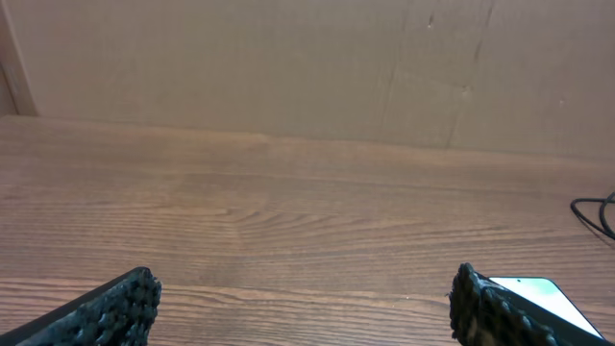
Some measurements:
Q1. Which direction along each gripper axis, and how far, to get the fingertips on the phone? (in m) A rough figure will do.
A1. right 0.23 metres, down 0.17 metres, forward 0.16 metres

